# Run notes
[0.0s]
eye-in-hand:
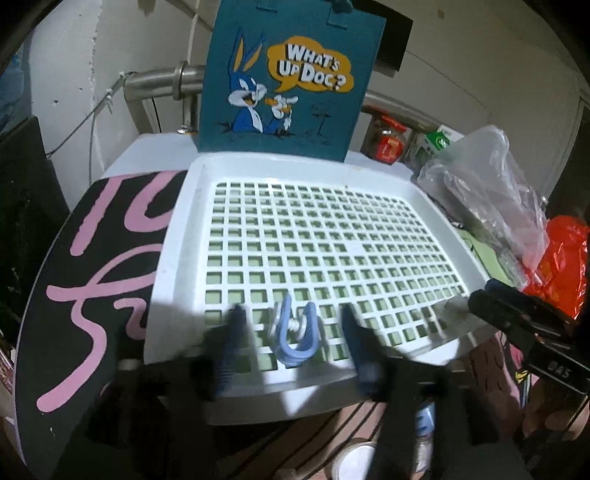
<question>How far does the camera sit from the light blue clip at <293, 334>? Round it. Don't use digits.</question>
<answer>Five inches.</answer>
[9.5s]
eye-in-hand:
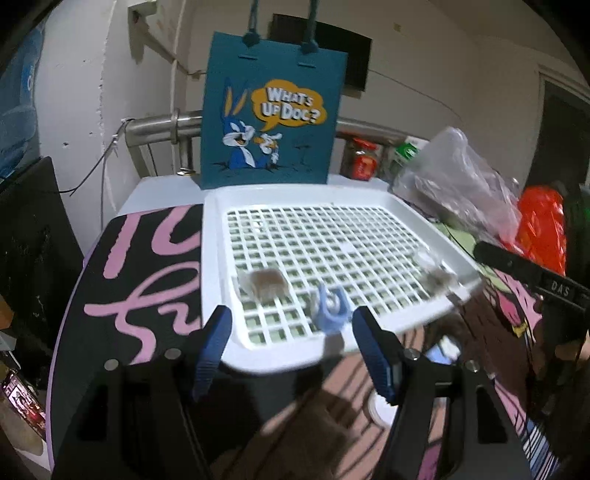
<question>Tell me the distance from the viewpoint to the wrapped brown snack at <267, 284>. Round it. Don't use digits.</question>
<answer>Seven inches.</answer>
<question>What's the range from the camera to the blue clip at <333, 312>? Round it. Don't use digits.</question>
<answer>Six inches.</answer>
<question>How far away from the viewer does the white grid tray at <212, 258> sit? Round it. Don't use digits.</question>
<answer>Seven inches.</answer>
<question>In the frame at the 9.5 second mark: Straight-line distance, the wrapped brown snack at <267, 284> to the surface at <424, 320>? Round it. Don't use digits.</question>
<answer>Five inches.</answer>
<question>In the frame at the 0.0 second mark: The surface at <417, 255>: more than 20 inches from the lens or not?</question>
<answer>Nope.</answer>
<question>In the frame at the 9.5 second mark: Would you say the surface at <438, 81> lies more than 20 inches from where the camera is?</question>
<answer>Yep.</answer>
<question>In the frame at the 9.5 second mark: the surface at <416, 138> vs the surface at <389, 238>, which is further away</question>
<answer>The surface at <416, 138>.</answer>
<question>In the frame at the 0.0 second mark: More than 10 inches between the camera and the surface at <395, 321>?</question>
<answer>Nope.</answer>
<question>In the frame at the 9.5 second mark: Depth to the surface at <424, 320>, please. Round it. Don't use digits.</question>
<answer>Six inches.</answer>
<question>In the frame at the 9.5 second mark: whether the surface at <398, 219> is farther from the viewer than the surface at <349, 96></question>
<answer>Nope.</answer>
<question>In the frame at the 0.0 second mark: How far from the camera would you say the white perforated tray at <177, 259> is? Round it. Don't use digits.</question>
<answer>Five inches.</answer>
